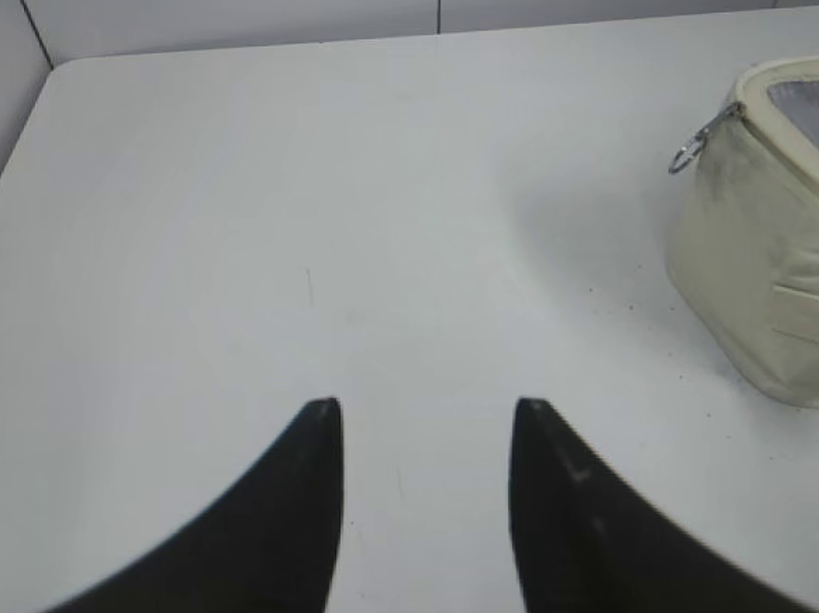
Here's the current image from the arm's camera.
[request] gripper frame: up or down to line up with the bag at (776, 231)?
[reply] Down.
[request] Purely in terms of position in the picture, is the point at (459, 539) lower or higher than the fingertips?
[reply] Lower.
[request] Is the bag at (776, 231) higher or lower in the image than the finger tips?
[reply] Higher.
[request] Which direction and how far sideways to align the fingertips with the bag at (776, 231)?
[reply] 7.0 inches to the right.
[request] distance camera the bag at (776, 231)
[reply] 13.7 inches.
